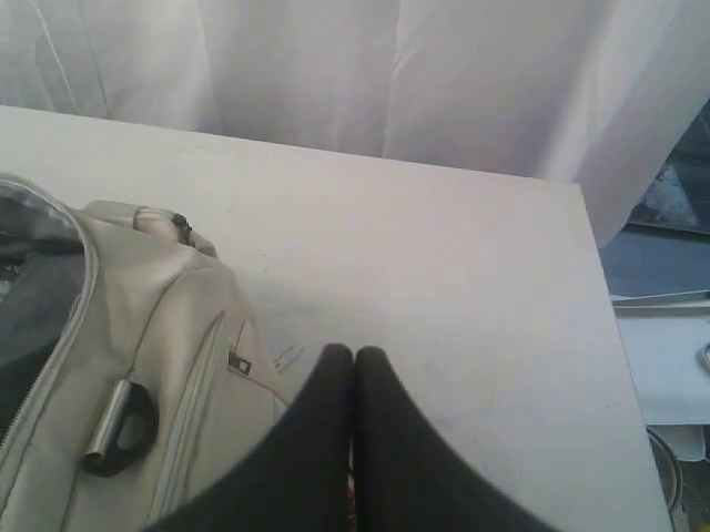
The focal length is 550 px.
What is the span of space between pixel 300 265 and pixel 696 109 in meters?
0.556

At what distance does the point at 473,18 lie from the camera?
65.9 centimetres

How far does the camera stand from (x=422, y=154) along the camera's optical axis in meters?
0.815

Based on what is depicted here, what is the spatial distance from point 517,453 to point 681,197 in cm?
174.0

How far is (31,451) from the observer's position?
267mm

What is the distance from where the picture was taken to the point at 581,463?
1.603 ft

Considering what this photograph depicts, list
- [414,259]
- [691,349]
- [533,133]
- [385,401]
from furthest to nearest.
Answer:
[691,349]
[533,133]
[414,259]
[385,401]

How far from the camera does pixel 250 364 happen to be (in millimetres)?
453

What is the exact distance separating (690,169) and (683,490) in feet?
4.082

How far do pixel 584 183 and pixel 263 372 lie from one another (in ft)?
1.916

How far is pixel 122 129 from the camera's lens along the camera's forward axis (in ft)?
2.397

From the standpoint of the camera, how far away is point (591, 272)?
64.3 centimetres

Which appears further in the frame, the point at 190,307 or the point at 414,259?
the point at 414,259

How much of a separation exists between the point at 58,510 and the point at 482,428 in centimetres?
35.4

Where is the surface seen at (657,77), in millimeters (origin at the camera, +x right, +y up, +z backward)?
(370, 203, -673)

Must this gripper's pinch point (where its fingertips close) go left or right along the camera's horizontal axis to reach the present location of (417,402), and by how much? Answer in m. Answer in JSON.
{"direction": "right", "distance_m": 0.060}

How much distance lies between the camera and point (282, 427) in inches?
3.25

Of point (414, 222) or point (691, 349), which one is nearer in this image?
point (414, 222)

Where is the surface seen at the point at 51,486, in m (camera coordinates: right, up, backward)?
(-0.145, -0.117, -0.266)

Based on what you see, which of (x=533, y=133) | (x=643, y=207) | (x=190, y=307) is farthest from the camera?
(x=643, y=207)

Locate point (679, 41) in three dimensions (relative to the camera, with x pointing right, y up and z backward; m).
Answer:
(0.374, 0.233, -0.634)

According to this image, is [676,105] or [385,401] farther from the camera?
[676,105]

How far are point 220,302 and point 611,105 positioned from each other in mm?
597

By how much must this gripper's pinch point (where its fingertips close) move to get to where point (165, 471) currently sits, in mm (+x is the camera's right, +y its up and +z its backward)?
(-98, -88, -169)

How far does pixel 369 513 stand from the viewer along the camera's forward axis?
0.071 m

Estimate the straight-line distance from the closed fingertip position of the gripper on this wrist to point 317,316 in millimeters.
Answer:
448

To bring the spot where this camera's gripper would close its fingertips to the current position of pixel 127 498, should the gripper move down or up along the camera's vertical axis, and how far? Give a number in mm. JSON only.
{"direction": "down", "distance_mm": 97}
